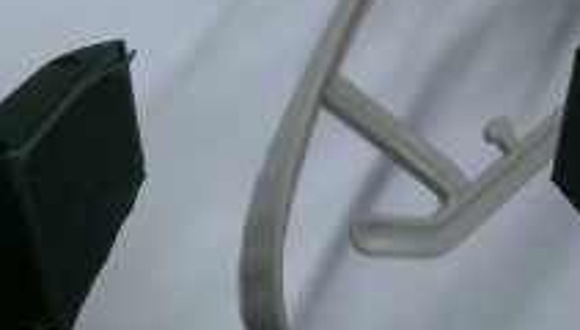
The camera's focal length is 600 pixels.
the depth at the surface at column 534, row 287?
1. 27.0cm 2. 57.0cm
1
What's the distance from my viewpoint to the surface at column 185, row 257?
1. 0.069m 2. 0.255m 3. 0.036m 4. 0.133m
2
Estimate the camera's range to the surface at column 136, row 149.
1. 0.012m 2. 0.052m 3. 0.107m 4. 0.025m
3
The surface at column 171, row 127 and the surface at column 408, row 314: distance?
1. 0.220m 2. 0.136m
2
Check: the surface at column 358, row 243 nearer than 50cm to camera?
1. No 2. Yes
2
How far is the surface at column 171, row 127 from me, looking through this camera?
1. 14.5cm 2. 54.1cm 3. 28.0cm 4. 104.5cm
3
